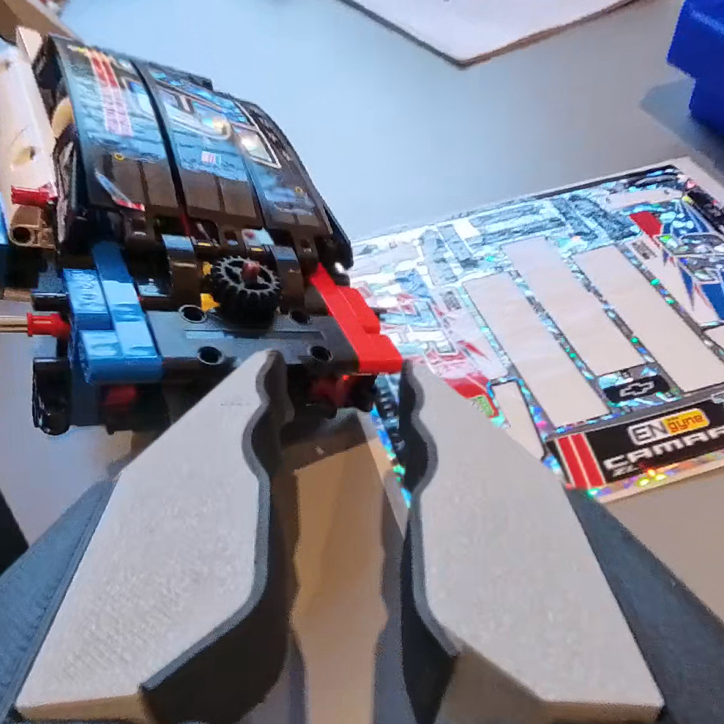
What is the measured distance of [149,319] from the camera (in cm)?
14.9

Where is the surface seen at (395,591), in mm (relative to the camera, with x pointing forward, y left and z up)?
(172, -10, -70)

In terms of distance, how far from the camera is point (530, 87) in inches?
14.69

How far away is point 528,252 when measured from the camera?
0.27m

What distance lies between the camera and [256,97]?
0.38 m

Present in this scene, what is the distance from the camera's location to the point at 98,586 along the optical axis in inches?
2.85

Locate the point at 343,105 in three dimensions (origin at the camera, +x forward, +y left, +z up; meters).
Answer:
(0.371, 0.012, 0.150)

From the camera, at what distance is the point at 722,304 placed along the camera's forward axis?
246mm

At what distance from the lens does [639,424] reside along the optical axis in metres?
0.21

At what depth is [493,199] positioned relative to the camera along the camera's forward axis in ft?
0.99

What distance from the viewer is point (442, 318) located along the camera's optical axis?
248mm

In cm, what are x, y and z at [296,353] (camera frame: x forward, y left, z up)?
(16.1, 1.8, 0.1)
